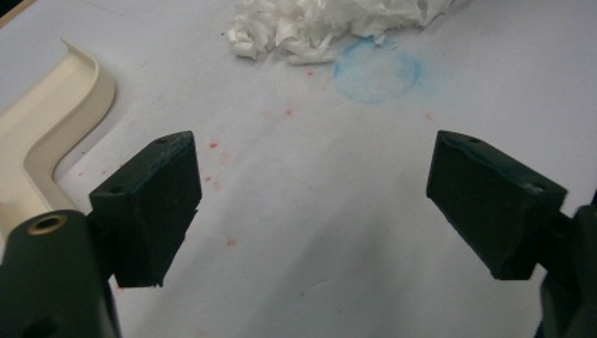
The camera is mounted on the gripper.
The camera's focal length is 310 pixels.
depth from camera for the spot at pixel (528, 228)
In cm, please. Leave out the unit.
6.6

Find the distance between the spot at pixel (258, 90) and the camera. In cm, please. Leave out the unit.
17.9

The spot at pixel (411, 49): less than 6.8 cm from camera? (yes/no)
No.

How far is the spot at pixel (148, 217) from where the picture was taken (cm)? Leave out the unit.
7.4

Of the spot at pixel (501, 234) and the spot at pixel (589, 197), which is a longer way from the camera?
spot at pixel (589, 197)

